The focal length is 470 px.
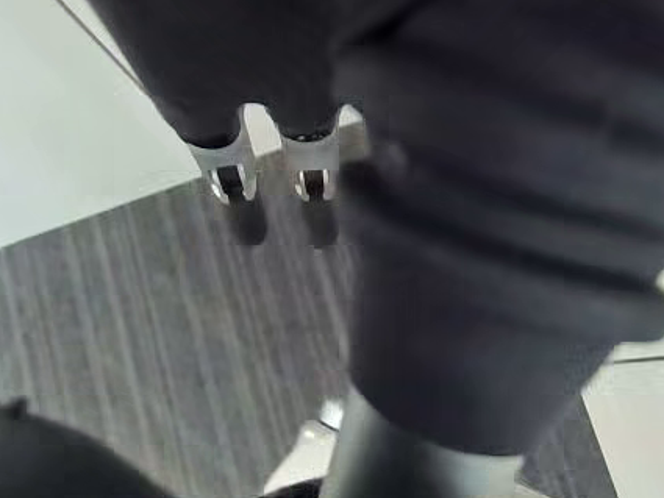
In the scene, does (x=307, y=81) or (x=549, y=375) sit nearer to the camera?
(x=549, y=375)

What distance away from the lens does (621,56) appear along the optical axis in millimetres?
50

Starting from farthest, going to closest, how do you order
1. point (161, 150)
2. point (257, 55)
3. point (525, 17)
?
point (161, 150), point (257, 55), point (525, 17)

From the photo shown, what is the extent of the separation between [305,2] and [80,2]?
0.413 meters

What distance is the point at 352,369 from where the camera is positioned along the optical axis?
7.3 cm

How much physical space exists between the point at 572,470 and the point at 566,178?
0.631 metres

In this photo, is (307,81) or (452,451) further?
(307,81)

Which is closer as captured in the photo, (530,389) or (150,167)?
(530,389)

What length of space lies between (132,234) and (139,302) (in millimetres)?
91

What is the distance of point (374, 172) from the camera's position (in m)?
0.063

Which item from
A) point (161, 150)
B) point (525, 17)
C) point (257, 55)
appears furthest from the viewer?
point (161, 150)

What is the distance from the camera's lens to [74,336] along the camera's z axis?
65.9 centimetres

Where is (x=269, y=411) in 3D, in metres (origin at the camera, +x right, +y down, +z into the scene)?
(-0.078, 0.208, 0.602)

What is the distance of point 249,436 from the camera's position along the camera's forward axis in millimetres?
601

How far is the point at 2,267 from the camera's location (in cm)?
69.0

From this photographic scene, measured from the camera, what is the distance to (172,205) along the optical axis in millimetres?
664

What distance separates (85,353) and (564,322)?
0.703m

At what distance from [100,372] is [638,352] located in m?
0.625

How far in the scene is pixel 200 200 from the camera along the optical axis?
0.661m

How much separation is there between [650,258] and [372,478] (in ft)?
0.164

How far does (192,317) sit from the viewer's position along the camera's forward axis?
25.14 inches

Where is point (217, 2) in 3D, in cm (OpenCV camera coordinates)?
(-1.7, -3.8, 8.0)

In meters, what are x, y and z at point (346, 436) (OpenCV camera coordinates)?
(0.002, 0.030, 0.074)
